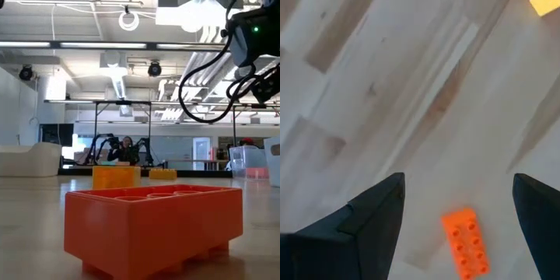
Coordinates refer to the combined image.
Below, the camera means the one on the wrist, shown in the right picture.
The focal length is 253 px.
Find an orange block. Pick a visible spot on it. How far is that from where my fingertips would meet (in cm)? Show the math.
Where the fingertips would meet: at (463, 186), depth ≈ 11.0 cm
Orange block: at (466, 244), depth ≈ 24.5 cm
Ahead = object depth − fingertip depth = 24.5 − 11.0 = 13.5 cm
Right of the fingertips ≈ 1.6 cm
Down from the fingertips ≈ 8.1 cm
Total distance = √(ahead² + right² + down²) = √(13.5² + 1.6² + 8.1²) = 15.8 cm
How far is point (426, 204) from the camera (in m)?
0.248
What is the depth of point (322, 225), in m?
0.062
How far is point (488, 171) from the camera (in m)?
0.257
